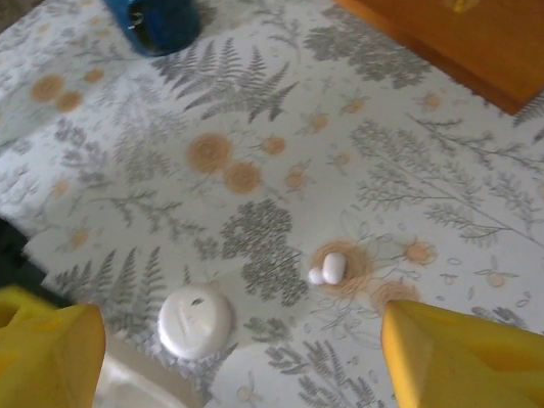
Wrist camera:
Q: In this wrist-cam shot, should you move up or down to point straight at the closed white case at <196, 322>?
a) up
b) down
A: b
Q: distance from fingertips to the loose earbud at <329, 268>?
a) 7.4 inches
b) 12.4 inches
A: a
Q: Checking: how far is the closed white case at <196, 322> from my camera right now?
a) 10.3 inches
b) 6.4 inches
A: a
